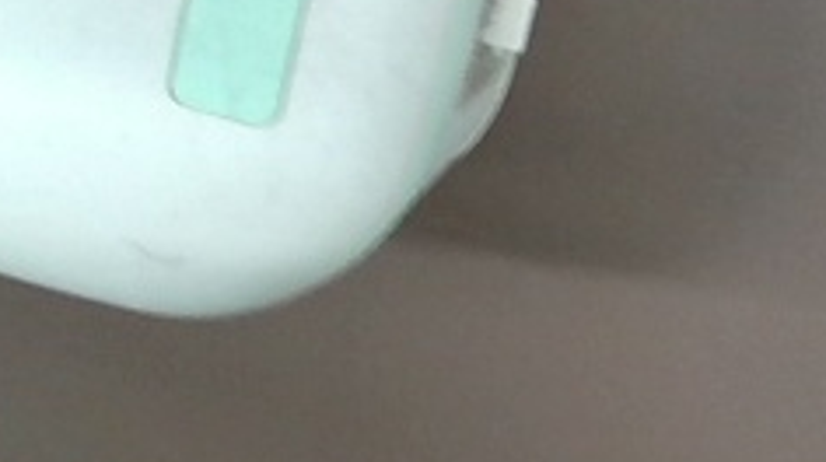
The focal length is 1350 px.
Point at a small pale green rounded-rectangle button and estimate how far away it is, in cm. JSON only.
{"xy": [239, 8], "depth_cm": 28.7}
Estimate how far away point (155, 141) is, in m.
0.296
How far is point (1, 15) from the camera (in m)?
0.292
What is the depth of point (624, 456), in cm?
48.1
